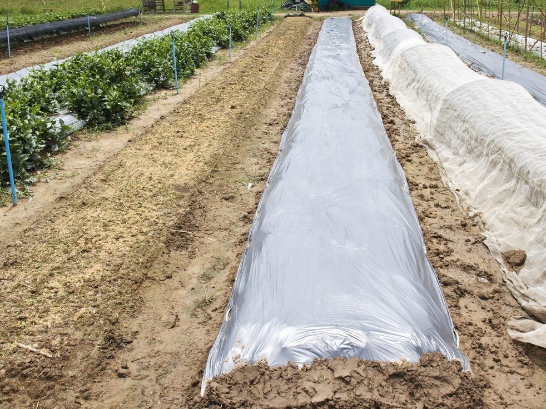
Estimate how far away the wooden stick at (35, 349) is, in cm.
388.1
